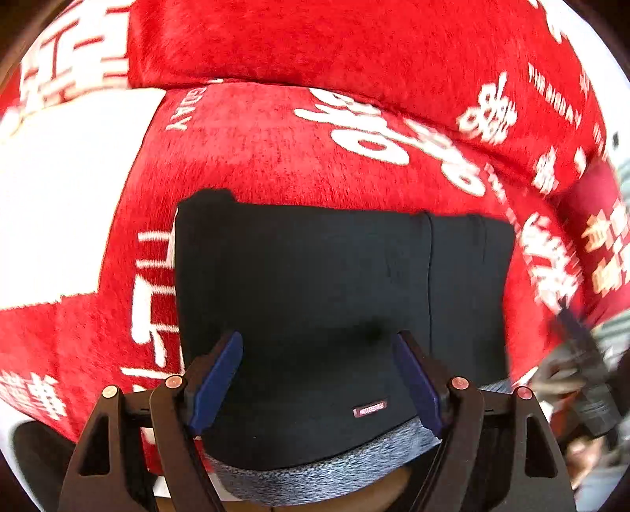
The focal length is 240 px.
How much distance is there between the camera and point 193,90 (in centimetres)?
25.7

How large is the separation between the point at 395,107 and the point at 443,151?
124mm

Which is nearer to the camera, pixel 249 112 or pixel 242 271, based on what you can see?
pixel 242 271

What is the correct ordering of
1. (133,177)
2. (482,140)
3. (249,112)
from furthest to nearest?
(482,140)
(249,112)
(133,177)

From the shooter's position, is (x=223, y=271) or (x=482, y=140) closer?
(x=223, y=271)

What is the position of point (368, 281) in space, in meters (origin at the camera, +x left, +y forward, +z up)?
(-0.040, 0.184, -0.011)

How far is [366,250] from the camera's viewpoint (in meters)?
0.189

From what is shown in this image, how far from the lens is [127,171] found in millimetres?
200

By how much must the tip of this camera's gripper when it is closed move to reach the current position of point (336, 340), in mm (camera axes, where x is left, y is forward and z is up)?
(-14, 36, -17)

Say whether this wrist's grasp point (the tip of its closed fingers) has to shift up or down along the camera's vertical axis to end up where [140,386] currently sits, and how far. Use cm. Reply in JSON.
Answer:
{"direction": "down", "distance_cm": 6.2}

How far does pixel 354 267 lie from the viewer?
0.183m

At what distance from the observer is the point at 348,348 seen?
0.167 metres

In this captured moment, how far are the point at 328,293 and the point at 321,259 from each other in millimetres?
25

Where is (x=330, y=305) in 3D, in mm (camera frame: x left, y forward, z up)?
(-10, 172, -27)

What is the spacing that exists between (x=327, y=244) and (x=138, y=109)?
1.099 feet

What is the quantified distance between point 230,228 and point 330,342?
10.8 cm

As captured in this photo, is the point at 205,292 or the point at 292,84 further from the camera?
the point at 292,84

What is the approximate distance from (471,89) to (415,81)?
0.436ft

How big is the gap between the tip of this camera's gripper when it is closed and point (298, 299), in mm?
40

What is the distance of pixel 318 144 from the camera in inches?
10.93

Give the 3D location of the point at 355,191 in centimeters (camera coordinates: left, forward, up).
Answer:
(-4.5, 26.8, 8.7)

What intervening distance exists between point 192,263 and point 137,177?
14.6cm

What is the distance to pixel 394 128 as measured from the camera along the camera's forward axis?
35.0 cm

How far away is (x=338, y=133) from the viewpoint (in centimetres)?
29.5

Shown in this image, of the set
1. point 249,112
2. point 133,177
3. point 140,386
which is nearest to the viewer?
point 140,386

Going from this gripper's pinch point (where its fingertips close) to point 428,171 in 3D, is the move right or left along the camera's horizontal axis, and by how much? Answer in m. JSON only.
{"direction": "right", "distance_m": 0.179}

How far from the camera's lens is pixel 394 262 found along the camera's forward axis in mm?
195
